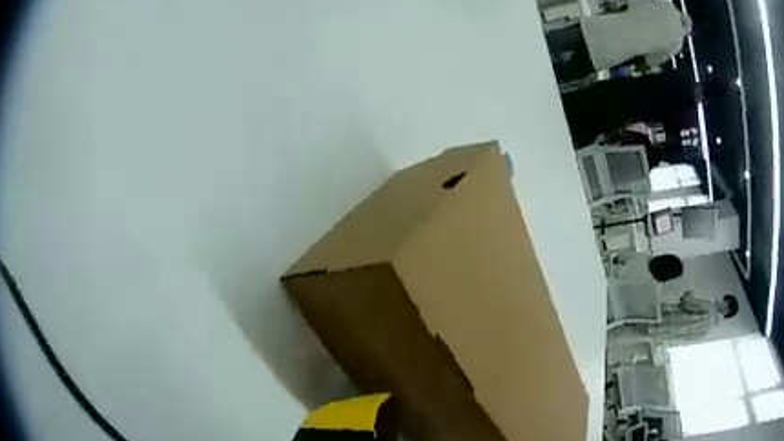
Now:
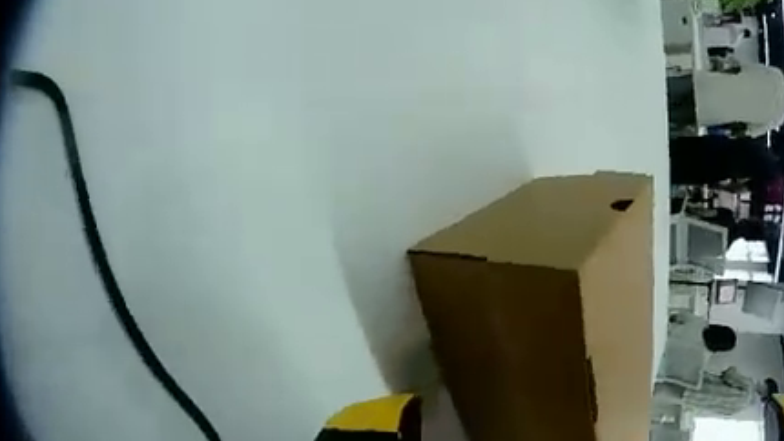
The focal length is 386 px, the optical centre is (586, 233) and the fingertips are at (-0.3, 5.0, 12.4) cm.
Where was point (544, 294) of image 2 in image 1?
[383, 291]
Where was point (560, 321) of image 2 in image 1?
[403, 311]
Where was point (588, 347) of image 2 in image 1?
[430, 328]
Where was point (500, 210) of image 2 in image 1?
[360, 213]
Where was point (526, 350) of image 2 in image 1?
[393, 344]
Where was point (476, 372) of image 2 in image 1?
[372, 374]
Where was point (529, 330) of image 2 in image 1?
[386, 325]
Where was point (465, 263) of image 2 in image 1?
[318, 278]
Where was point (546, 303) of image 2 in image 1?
[387, 299]
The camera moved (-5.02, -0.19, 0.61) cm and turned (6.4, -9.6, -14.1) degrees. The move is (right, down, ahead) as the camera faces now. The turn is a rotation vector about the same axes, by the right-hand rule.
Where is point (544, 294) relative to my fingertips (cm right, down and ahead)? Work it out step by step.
Same point in image 1: (383, 291)
Lens distortion: too large to triangulate
Depth ≈ 15.2 cm
Right of the camera = (x − centre x) × depth ÷ focal length = (544 − 586) × 15.2 ÷ 386 = -1.7 cm
Down from the camera = (y − centre y) × depth ÷ focal length = (294 − 233) × 15.2 ÷ 386 = 2.4 cm
From the fingertips = (right, down, depth) − fingertips = (-1.7, 2.4, 15.2) − (-0.3, 5.0, 12.4) = (-1.4, -2.6, 2.8) cm
Would the fingertips close on that exact spot? no
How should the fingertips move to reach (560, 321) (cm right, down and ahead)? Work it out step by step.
Same point in image 1: (403, 311)
Lens distortion: too large to triangulate
Depth ≈ 15.4 cm
Right of the camera = (x − centre x) × depth ÷ focal length = (560 − 586) × 15.4 ÷ 386 = -1.0 cm
Down from the camera = (y − centre y) × depth ÷ focal length = (321 − 233) × 15.4 ÷ 386 = 3.5 cm
From the fingertips = (right, down, depth) − fingertips = (-1.0, 3.5, 15.4) − (-0.3, 5.0, 12.4) = (-0.7, -1.5, 3.0) cm
Would the fingertips close on that exact spot? no
